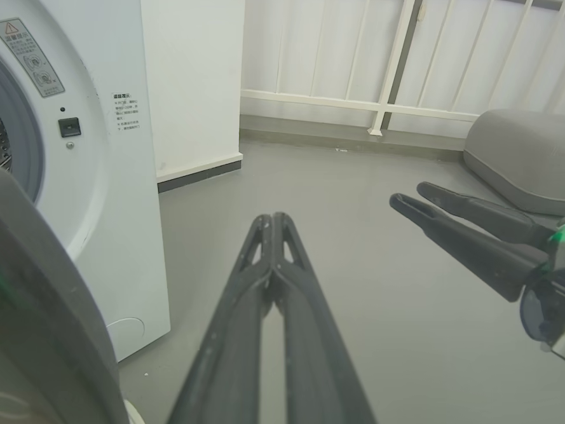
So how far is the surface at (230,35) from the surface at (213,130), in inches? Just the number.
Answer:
13.3
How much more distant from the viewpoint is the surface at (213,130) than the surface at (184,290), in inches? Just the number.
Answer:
15.9
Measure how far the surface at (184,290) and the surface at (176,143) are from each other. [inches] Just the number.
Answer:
22.2
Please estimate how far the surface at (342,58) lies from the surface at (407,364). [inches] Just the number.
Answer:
62.6
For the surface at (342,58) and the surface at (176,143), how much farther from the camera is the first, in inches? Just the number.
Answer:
24.6
